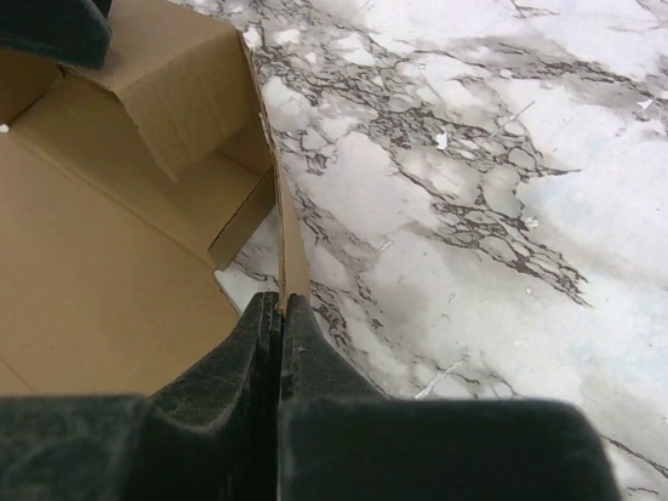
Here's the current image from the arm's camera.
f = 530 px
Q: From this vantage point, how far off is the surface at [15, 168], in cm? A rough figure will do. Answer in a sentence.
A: The distance from the camera to the surface at [15, 168] is 28 cm.
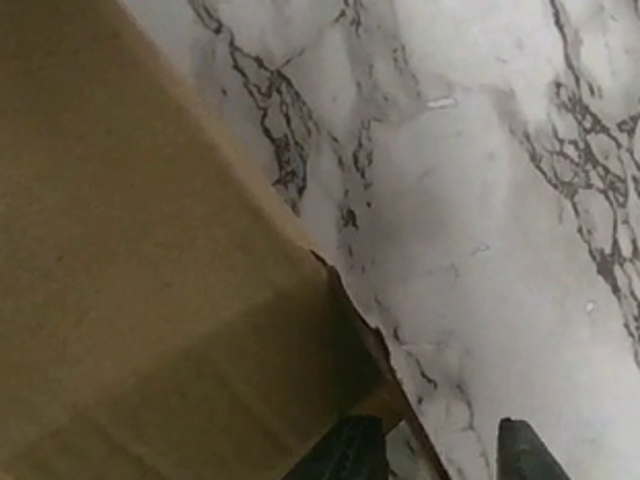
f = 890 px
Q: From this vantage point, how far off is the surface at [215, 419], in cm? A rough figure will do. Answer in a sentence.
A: The distance from the camera to the surface at [215, 419] is 12 cm.
